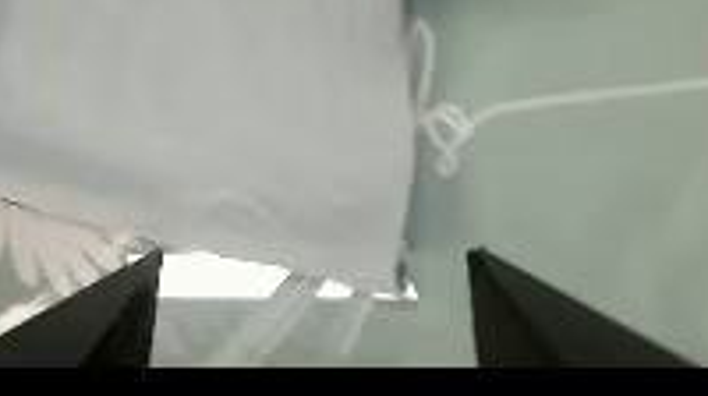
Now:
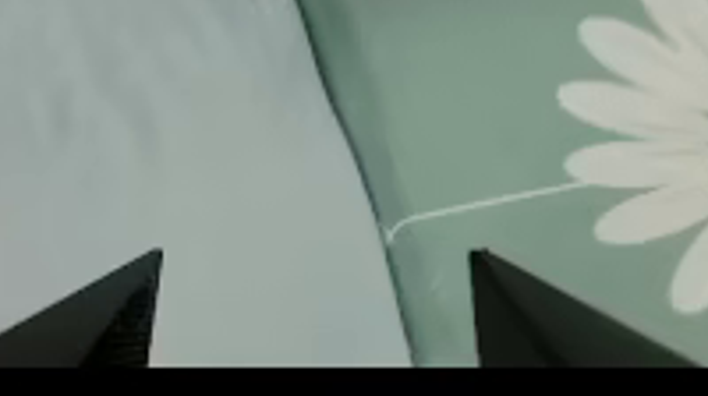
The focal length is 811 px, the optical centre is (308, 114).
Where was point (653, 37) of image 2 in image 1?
out of view
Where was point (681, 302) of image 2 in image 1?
out of view
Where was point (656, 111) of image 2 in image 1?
out of view
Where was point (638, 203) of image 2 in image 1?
out of view
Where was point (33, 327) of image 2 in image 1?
on the gripper
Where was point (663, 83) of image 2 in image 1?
out of view
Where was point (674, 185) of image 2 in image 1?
out of view
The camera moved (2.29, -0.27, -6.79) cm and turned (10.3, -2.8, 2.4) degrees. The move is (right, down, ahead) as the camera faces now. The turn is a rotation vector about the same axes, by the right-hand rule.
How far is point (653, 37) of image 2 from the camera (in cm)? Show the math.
In image 1: out of view, so can't triangulate
Estimated depth ≈ 21.8 cm
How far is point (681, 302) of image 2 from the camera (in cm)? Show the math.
In image 1: out of view, so can't triangulate
Estimated depth ≈ 23.8 cm
